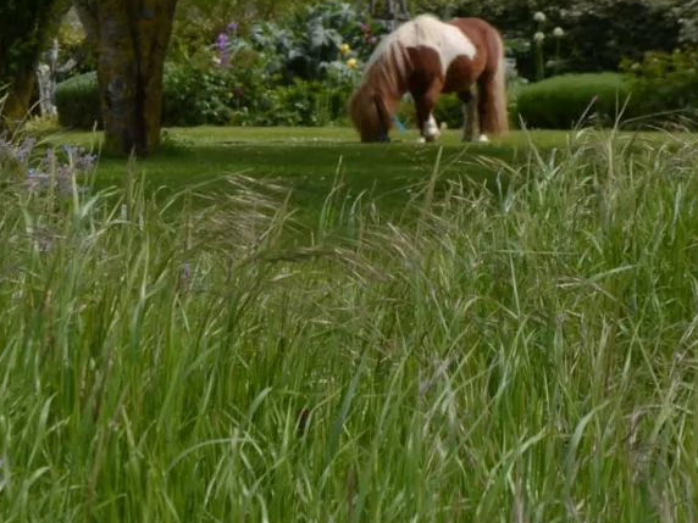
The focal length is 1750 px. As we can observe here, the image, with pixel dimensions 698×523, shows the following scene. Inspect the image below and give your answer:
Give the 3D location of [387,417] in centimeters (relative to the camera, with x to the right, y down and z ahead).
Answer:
(7, 28, 324)

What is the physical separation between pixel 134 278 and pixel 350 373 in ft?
1.69

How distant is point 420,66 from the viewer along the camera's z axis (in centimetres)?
1628

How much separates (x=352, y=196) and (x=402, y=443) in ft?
22.3

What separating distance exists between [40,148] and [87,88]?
19.5 metres

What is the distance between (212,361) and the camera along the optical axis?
360 cm

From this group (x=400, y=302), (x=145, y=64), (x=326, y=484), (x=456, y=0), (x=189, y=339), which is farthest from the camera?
(x=456, y=0)

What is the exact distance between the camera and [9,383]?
10.3 feet

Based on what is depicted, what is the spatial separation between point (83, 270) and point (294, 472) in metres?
0.90

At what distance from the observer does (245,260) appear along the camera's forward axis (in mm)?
4107

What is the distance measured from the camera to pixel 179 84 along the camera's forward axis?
25298mm

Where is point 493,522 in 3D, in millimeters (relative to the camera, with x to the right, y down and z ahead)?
(215, 394, 2758)

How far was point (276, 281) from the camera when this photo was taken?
164 inches

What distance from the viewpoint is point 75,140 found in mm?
14546

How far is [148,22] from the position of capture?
1521cm

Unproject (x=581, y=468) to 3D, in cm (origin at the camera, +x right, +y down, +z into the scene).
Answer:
(41, 37, 325)

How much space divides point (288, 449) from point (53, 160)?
6.90ft

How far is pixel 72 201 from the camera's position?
4.34 meters

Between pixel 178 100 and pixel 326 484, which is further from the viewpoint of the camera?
pixel 178 100

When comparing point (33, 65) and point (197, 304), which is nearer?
point (197, 304)

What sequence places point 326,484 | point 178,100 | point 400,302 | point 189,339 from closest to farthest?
point 326,484
point 189,339
point 400,302
point 178,100

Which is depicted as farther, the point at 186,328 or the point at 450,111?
the point at 450,111

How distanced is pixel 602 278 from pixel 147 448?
6.46 feet
